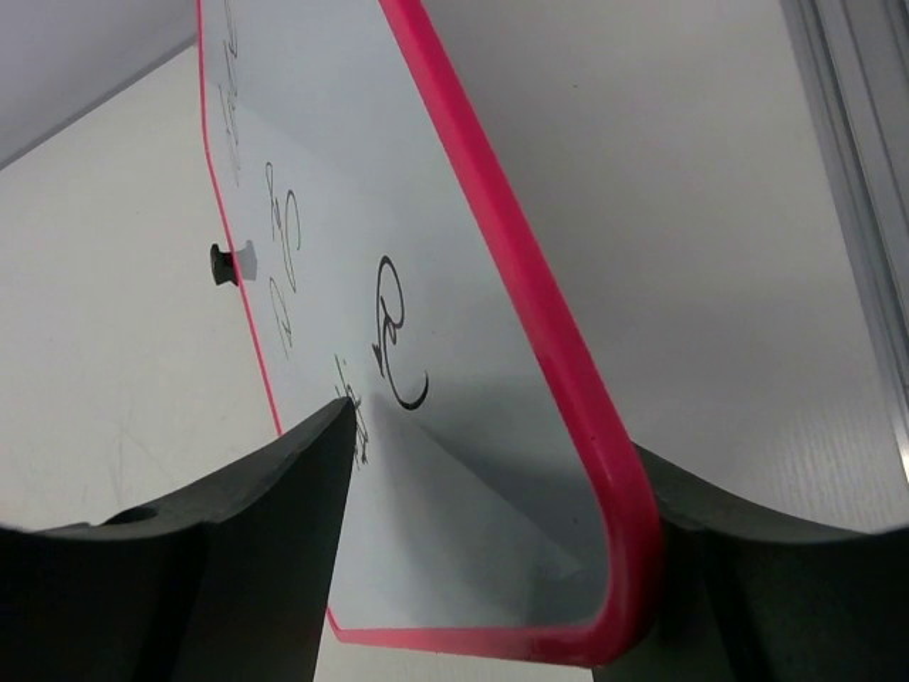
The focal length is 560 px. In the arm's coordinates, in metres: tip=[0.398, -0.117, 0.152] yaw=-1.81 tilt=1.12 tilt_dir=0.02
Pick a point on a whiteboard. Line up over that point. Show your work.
Whiteboard: pixel (371, 206)
Going straight down, the gripper lands at: (450, 413)
Error right in the image ~ -0.007 m
Error up in the image ~ 0.050 m
Image right, in the arm's axes = (cos(yaw), sin(yaw)) = (cos(-1.81), sin(-1.81)) = (-0.237, -0.972)
Image up, in the arm's axes = (-sin(yaw), cos(yaw)) = (0.972, -0.237)
Move = error right * image right + error up * image up = -0.007 * (-0.237, -0.972) + 0.050 * (0.972, -0.237) = (0.050, -0.005) m
New position = tip + move = (0.398, -0.117) + (0.050, -0.005) = (0.448, -0.122) m
Distance to move = sqrt(0.050**2 + (-0.005)**2) = 0.050 m
Already lined up (within 0.02 m)? 0.050 >= 0.02, so no
